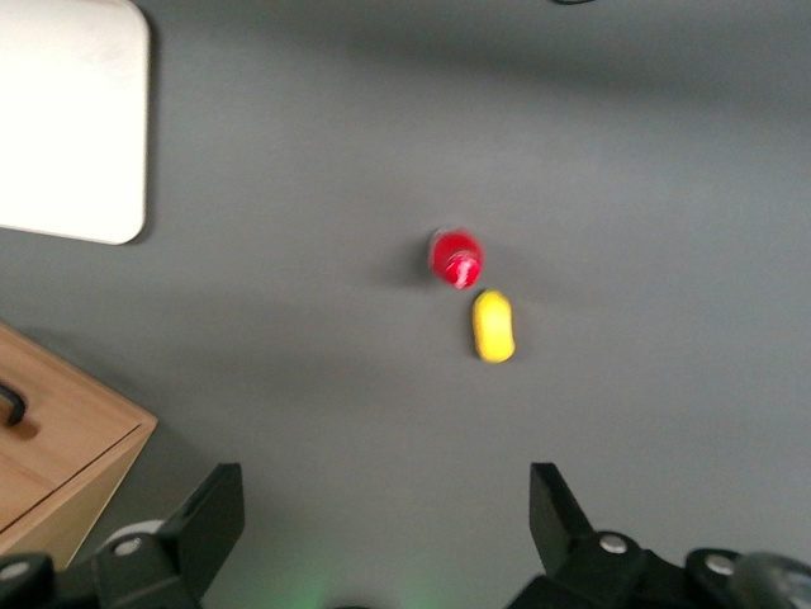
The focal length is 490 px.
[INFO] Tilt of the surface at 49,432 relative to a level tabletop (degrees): 89 degrees
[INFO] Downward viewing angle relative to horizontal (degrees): 77 degrees
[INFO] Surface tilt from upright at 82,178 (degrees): 89 degrees
